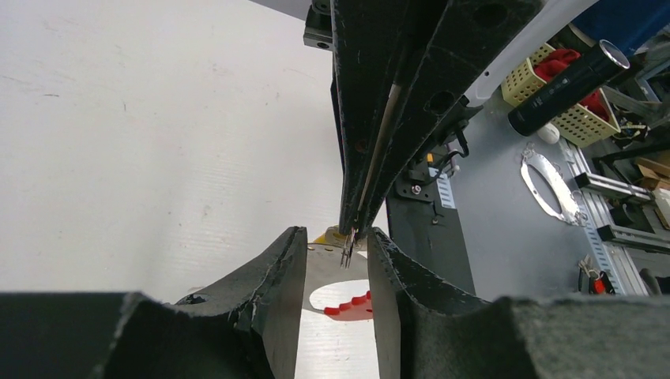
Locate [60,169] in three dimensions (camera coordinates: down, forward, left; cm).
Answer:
(-2.3, 34.1, 28.1)

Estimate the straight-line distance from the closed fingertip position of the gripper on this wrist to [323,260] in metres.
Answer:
0.041

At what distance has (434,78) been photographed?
109 millimetres

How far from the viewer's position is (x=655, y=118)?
3.030 m

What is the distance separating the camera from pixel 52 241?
0.310 meters

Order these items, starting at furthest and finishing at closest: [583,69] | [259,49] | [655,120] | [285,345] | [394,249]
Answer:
[655,120]
[583,69]
[259,49]
[394,249]
[285,345]

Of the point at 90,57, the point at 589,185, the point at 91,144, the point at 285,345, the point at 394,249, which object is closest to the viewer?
the point at 285,345

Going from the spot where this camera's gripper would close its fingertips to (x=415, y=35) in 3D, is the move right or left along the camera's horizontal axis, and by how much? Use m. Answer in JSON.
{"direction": "right", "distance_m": 0.024}

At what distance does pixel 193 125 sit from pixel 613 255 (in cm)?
80.9

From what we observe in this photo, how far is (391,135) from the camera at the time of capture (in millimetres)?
127

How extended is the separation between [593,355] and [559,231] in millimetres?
734

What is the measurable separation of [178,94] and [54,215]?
19.9 centimetres

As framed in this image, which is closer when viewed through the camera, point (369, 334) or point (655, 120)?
point (369, 334)

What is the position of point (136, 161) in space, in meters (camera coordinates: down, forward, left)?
(-0.034, 0.376, 0.224)

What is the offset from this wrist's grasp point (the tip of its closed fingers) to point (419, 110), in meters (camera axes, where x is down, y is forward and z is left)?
(-0.047, -0.030, -0.029)

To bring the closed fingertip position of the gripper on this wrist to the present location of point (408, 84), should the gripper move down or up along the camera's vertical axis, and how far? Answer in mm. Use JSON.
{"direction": "up", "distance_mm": 54}

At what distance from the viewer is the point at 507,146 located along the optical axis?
709mm

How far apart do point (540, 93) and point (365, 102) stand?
2.389ft

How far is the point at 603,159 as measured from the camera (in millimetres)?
2973

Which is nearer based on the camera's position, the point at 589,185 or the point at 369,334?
the point at 369,334

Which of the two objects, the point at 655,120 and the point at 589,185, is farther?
the point at 655,120

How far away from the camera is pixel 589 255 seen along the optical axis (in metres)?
0.651

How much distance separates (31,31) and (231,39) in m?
0.235

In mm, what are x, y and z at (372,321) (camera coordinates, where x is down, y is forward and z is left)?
(151, 401, -39)

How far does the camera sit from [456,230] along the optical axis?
52.8 cm

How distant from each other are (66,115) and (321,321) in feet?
1.174

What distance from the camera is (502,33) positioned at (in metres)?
0.094
